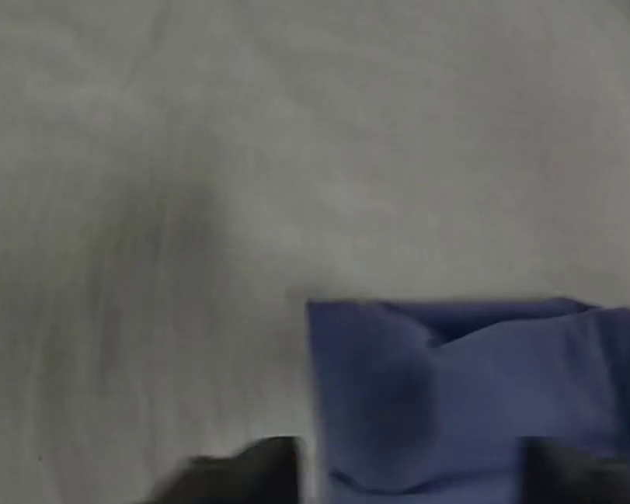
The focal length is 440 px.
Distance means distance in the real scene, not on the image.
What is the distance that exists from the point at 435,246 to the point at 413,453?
0.366 ft

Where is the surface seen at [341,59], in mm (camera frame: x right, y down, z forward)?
(13, -125, 270)

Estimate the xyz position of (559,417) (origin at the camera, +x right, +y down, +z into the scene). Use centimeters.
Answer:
(12.9, 9.2, 20.2)

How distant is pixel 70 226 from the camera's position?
0.565 ft

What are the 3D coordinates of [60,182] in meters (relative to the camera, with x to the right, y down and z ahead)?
(-0.115, -0.030, 0.178)

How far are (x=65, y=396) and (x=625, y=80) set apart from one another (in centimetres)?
67.3

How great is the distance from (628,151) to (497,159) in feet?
0.748

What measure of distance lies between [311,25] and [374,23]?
0.057m

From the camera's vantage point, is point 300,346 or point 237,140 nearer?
point 300,346

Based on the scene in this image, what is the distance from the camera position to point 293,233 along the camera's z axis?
207mm

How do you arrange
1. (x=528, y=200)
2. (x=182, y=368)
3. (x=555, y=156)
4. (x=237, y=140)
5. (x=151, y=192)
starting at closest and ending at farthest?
(x=182, y=368), (x=151, y=192), (x=237, y=140), (x=528, y=200), (x=555, y=156)

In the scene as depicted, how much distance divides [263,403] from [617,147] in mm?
424

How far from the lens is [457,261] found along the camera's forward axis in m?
0.234

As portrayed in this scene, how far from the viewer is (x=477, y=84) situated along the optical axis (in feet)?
1.039

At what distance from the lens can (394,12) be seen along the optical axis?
31.8 cm

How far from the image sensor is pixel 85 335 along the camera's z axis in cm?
15.7

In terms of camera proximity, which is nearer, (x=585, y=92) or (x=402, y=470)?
(x=402, y=470)

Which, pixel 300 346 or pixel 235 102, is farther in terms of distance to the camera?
pixel 235 102

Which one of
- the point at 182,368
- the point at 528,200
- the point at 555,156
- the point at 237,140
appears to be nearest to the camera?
the point at 182,368

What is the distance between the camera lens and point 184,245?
0.613 feet

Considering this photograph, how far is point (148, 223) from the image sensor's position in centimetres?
18.5

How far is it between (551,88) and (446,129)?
181 millimetres

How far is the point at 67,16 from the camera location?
212 mm
